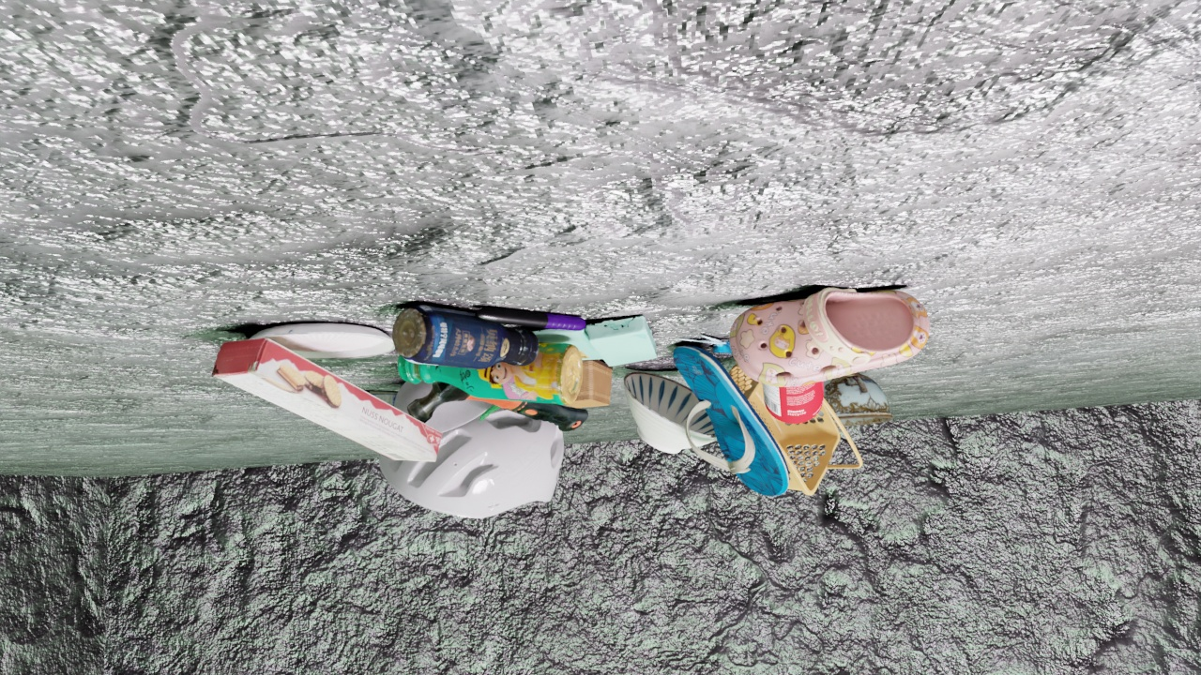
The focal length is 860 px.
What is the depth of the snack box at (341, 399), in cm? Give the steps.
Opposite edges: (219, 347), (438, 450)
Physical size across the line of sight ≈ 26.6 cm
Size in pixels = √((438 - 219)² + (450 - 347)²) = 242 px
Depth = focal length × physical size / size in pixels = 860 × 26.6 / 242 = 94.5 cm
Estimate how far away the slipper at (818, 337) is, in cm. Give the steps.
Opposite edges: (732, 356), (924, 308)
Physical size across the line of sight ≈ 19.7 cm
Size in pixels = √((924 - 732)² + (356 - 308)²) = 198 px
Depth = focal length × physical size / size in pixels = 860 × 19.7 / 198 = 85.6 cm
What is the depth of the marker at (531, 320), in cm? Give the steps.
Opposite edges: (475, 313), (586, 326)
Physical size across the line of sight ≈ 11.2 cm
Size in pixels = √((586 - 475)² + (326 - 313)²) = 112 px
Depth = focal length × physical size / size in pixels = 860 × 11.2 / 112 = 86.0 cm
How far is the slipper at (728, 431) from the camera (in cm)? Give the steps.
Opposite edges: (683, 345), (779, 495)
Physical size across the line of sight ≈ 24.0 cm
Size in pixels = √((779 - 683)² + (495 - 345)²) = 178 px
Depth = focal length × physical size / size in pixels = 860 × 24.0 / 178 = 116.0 cm
